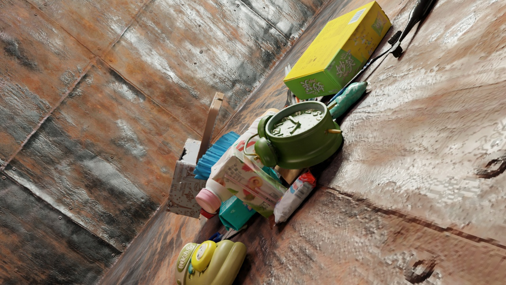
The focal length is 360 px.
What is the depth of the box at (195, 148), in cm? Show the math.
Opposite edges: (216, 91), (190, 217)
Physical span parallel to the image plane ≈ 29.4 cm
Apparent span = sqrt((216 - 190)^2 + (217 - 91)^2) = 129 px
Distance = focal length * physical span / apparent span = 360 * 29.4 / 129 = 82.0 cm
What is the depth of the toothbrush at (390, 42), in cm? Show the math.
Opposite edges: (400, 30), (328, 104)
Physical span parallel to the image plane ≈ 19.0 cm
Apparent span = sqrt((400 - 328)^2 + (104 - 30)^2) = 103 px
Distance = focal length * physical span / apparent span = 360 * 19.0 / 103 = 66.4 cm
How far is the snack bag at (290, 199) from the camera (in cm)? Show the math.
Opposite edges: (313, 175), (271, 227)
Physical span parallel to the image plane ≈ 9.6 cm
Apparent span = sqrt((313 - 271)^2 + (227 - 175)^2) = 67 px
Distance = focal length * physical span / apparent span = 360 * 9.6 / 67 = 51.6 cm
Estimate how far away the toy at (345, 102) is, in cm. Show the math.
Opposite edges: (330, 114), (366, 81)
Physical span parallel to the image plane ≈ 8.5 cm
Apparent span = sqrt((366 - 330)^2 + (114 - 81)^2) = 49 px
Distance = focal length * physical span / apparent span = 360 * 8.5 / 49 = 62.4 cm
